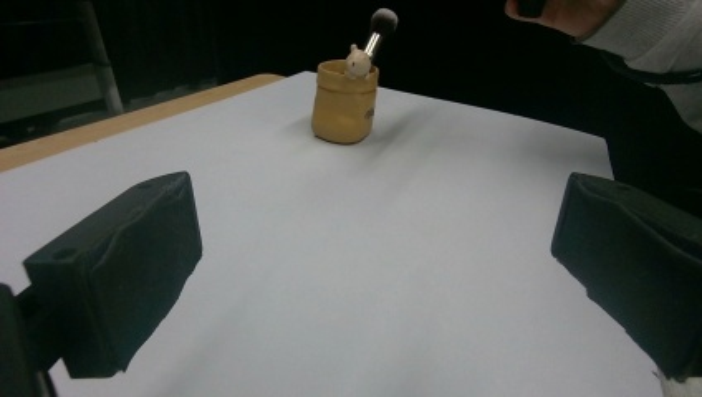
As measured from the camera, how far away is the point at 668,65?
13.28 inches

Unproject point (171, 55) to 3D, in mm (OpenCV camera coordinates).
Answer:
(-1181, -942, 2343)

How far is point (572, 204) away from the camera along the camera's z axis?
0.082 meters

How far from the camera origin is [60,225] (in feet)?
0.867

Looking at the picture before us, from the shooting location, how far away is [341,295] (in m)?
0.230

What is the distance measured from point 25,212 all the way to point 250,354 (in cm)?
22.5

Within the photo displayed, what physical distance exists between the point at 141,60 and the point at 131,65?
0.075 m

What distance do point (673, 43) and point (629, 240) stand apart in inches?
15.06

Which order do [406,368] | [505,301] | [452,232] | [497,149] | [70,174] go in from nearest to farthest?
1. [406,368]
2. [505,301]
3. [452,232]
4. [70,174]
5. [497,149]

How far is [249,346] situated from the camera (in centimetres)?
19.5

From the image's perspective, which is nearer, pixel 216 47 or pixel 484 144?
pixel 484 144

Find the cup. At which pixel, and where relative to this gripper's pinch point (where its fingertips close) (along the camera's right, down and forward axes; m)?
(345, 103), offset (-0.017, -0.107, 0.285)

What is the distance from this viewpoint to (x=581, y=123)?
25.81 inches

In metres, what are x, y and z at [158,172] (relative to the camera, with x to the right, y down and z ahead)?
(-0.182, -0.024, 0.337)

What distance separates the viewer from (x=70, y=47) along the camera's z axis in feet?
5.153

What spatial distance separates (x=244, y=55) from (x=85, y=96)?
2.813ft

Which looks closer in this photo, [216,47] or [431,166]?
[431,166]

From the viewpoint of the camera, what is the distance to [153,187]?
74 mm
